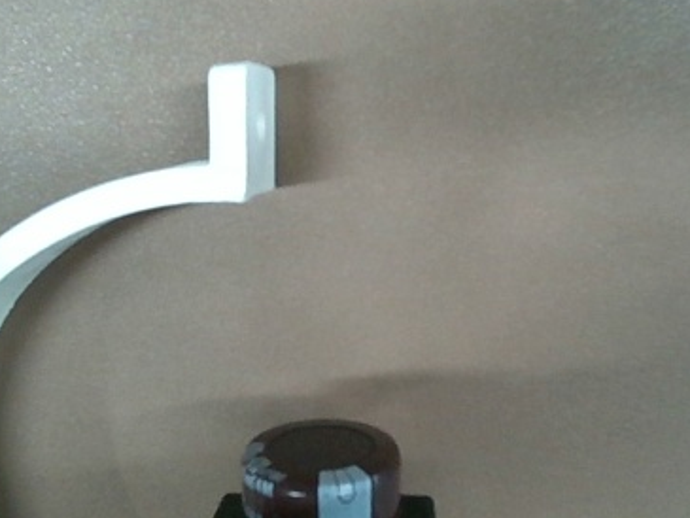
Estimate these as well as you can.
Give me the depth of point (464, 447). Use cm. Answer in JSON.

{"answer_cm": 17.3}

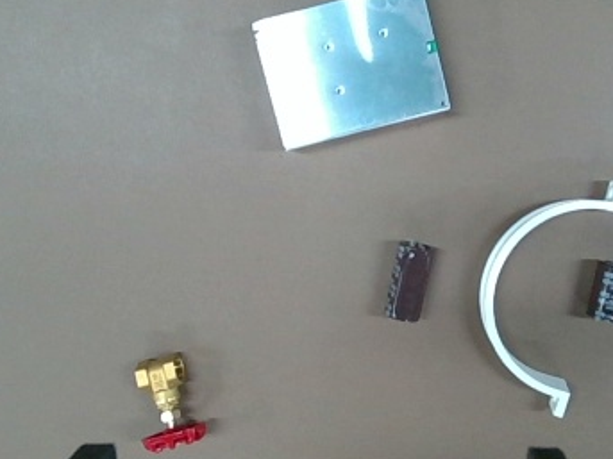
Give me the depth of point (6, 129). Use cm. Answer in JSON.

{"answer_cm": 58.4}

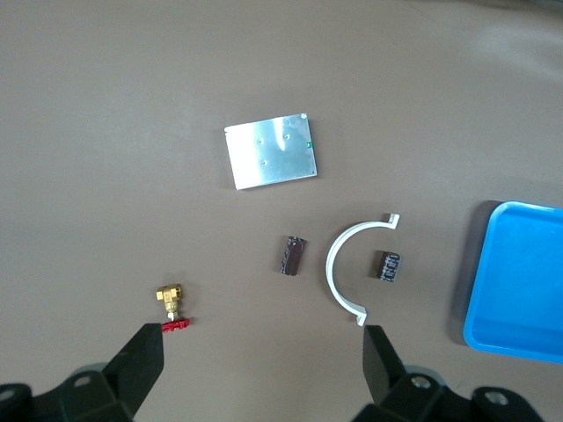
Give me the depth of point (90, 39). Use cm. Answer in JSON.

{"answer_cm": 54.7}

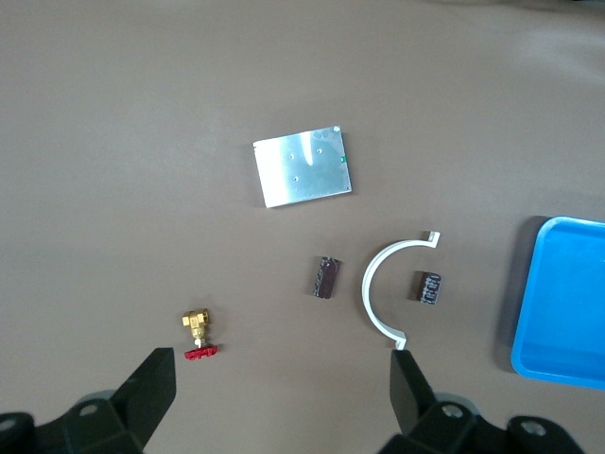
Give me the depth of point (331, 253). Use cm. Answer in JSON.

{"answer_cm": 59.4}

